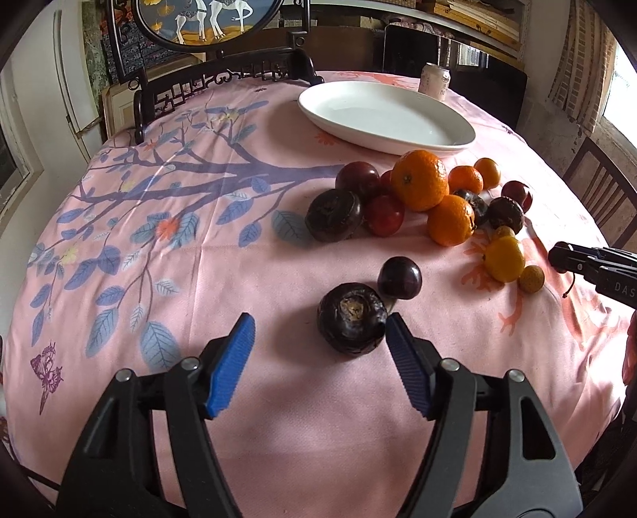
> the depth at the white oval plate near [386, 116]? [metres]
It's about 0.324m away.
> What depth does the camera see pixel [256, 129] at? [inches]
That's 11.2in.
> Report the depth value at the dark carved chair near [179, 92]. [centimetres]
Approximately 34.9cm.
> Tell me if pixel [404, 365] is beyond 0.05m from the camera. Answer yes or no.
yes
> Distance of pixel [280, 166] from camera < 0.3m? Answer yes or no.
yes
